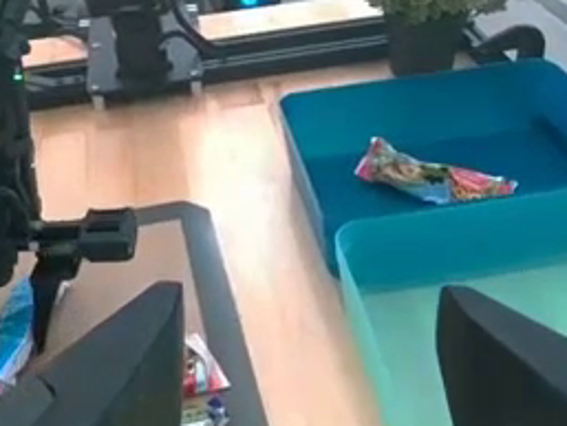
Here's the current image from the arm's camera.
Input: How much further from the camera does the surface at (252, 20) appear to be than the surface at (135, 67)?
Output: roughly 0.137m
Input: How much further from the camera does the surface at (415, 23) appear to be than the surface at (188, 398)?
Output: roughly 0.248m
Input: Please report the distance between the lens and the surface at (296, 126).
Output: roughly 0.633m
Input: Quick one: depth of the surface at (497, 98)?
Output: roughly 0.667m
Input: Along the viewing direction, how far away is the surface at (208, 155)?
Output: roughly 0.682m
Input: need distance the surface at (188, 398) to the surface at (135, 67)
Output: roughly 0.430m
